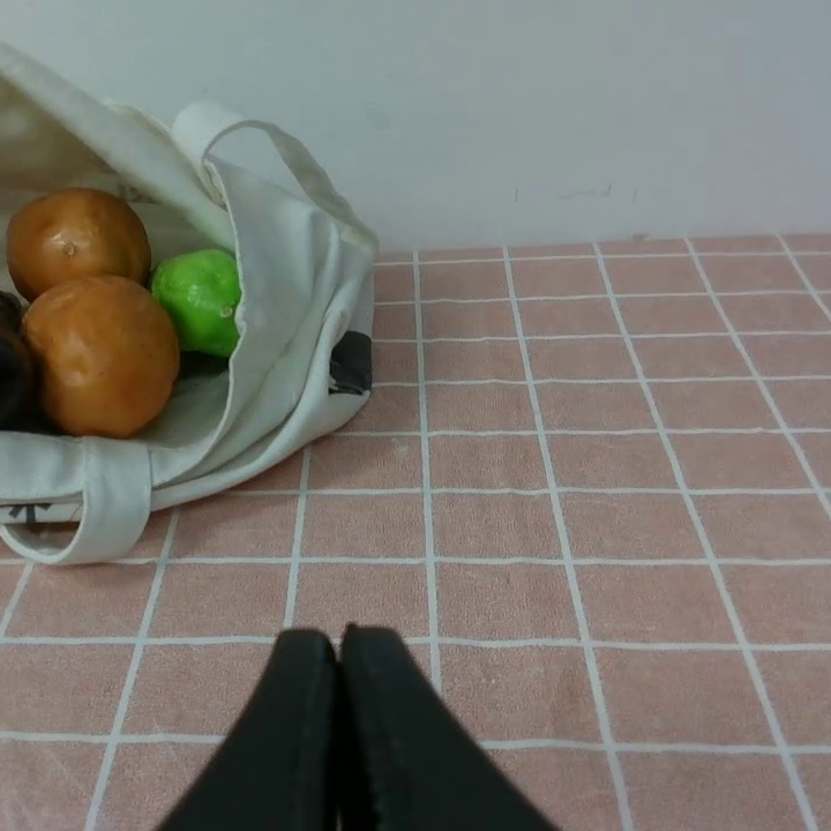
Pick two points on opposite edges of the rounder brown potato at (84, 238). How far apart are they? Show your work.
Actual size ≈ 5.8 cm
Edge pixels: (5, 251), (144, 229)
Size in the image = sqrt((144 - 5)^2 + (251 - 229)^2) = 141 px
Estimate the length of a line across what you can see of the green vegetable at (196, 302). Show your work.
Actual size ≈ 4.2 cm
Edge pixels: (196, 251), (196, 353)
Size in the image = 353 - 251 = 102 px
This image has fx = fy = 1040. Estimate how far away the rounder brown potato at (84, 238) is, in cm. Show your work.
Distance from the camera = focal length * actual size / size in the image = 1040 * 5.8 / 141 = 42.8 cm
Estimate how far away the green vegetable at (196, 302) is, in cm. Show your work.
Distance from the camera = focal length * actual size / size in the image = 1040 * 4.2 / 102 = 42.8 cm
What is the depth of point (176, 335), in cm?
41.4
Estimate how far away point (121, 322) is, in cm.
38.1
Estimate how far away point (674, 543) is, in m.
0.356
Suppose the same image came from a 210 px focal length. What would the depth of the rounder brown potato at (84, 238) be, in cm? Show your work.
Distance from the camera = focal length * actual size / size in the image = 210 * 5.8 / 141 = 8.6 cm
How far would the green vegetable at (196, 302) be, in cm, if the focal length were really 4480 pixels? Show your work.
Distance from the camera = focal length * actual size / size in the image = 4480 * 4.2 / 102 = 184.5 cm
